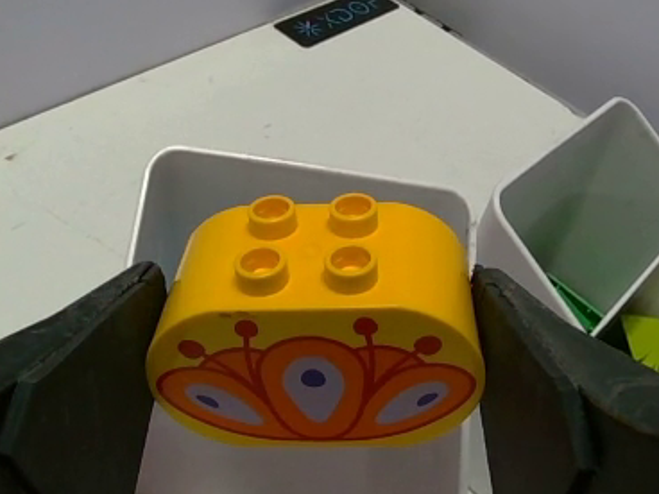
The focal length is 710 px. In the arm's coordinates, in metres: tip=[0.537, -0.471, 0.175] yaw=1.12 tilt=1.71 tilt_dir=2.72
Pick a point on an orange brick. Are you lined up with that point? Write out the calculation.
Orange brick: pixel (316, 287)
Going straight down, the gripper lands at: (317, 282)
Error right in the picture ~ -0.003 m
Error up in the picture ~ -0.019 m
Picture right, in the arm's axes = (cos(yaw), sin(yaw)) = (cos(1.12), sin(1.12)) = (0.436, 0.900)
Picture up, in the arm's axes = (-sin(yaw), cos(yaw)) = (-0.900, 0.436)
Move = error right * picture right + error up * picture up = -0.003 * (0.436, 0.900) + (-0.019) * (-0.900, 0.436) = (0.016, -0.011) m
New position = tip + move = (0.537, -0.471) + (0.016, -0.011) = (0.553, -0.482) m
Length of the move = sqrt(0.016**2 + (-0.011)**2) = 0.019 m
Lined up (within 0.02 m)? 0.019 < 0.02, so yes
